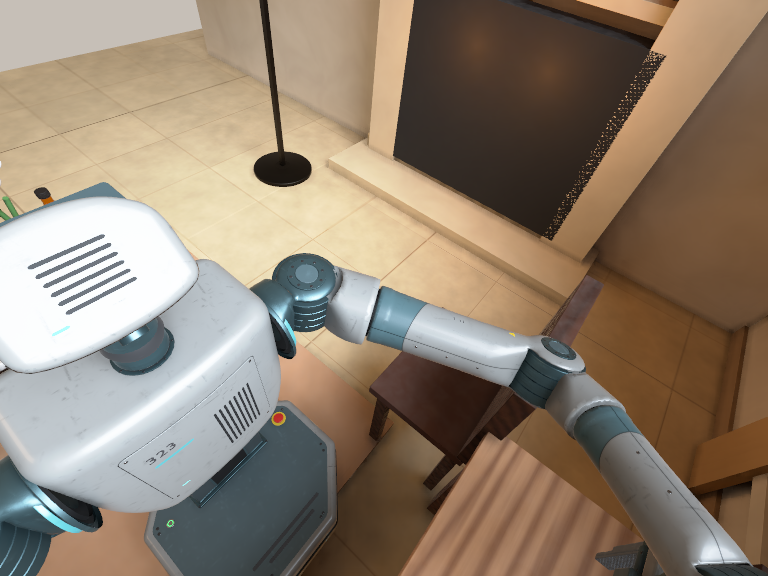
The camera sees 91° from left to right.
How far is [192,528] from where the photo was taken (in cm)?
108.7

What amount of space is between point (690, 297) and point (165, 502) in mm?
2649

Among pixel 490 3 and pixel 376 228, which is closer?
pixel 490 3

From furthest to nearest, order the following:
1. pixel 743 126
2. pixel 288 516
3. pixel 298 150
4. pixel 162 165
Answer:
pixel 298 150 > pixel 162 165 > pixel 743 126 > pixel 288 516

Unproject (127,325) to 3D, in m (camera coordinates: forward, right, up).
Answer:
(0.307, -0.209, -0.031)

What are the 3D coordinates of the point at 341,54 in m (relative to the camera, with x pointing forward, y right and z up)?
(2.734, -0.308, 1.694)

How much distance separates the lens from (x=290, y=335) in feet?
1.828

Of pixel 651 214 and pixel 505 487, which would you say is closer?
pixel 505 487

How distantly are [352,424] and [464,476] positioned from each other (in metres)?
0.820

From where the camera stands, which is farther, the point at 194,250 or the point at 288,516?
the point at 194,250

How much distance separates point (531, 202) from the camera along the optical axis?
2.237 metres

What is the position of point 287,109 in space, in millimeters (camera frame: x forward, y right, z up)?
(3210, -822, 1520)

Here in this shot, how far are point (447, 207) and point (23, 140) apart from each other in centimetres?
291.7

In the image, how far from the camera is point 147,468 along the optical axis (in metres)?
0.463

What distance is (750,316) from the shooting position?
202.9 cm

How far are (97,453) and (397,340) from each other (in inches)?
15.72

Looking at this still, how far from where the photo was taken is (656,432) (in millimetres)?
1718

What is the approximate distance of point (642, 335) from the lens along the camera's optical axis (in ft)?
6.777

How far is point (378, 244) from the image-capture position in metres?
2.297

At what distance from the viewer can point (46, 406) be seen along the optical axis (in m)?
0.400

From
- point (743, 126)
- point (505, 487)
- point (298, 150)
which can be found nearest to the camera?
point (505, 487)

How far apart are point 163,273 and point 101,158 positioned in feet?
9.605

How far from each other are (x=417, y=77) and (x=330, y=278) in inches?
81.27
